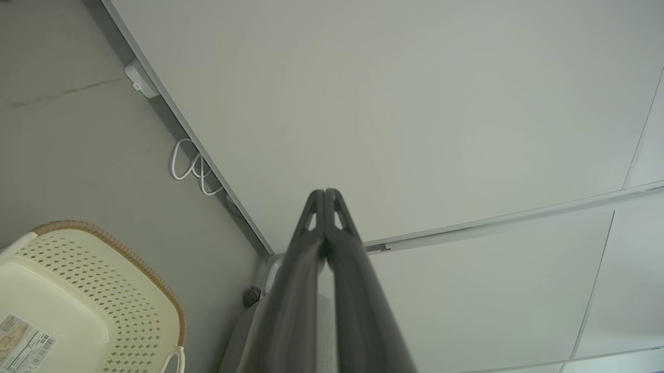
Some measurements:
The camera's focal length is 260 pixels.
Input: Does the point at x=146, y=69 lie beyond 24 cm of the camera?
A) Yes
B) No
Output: A)
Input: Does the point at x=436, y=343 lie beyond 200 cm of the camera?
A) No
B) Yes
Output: A)
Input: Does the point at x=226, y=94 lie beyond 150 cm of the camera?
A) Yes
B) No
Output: B)
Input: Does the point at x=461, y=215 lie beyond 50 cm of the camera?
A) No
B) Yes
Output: B)
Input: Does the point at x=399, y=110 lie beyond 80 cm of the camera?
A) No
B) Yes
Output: A)
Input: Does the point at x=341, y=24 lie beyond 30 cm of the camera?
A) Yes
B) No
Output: A)
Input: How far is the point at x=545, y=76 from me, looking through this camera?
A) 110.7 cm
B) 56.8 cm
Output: B)
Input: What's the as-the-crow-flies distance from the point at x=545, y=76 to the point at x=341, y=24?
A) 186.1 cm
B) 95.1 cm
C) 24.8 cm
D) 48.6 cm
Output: D)
